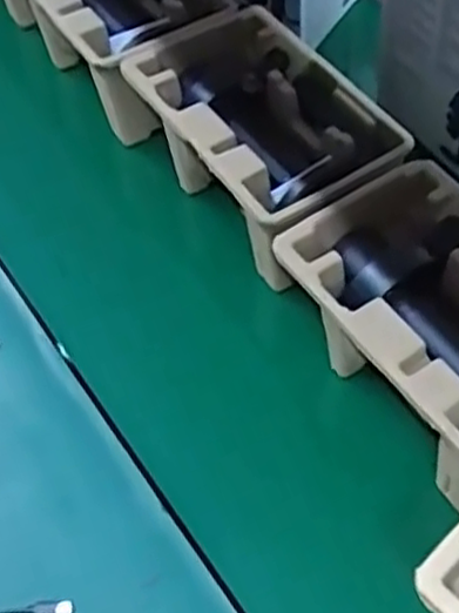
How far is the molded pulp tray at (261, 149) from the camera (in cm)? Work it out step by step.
Endpoints: (154, 43), (331, 203)
Actual size ~ 20.5 cm
Size in pixels = sqrt((331 - 154)**2 + (203 - 43)**2) = 239 px
Focal length ~ 800 px
Depth = focal length * actual size / size in pixels = 800 * 20.5 / 239 = 68.6 cm
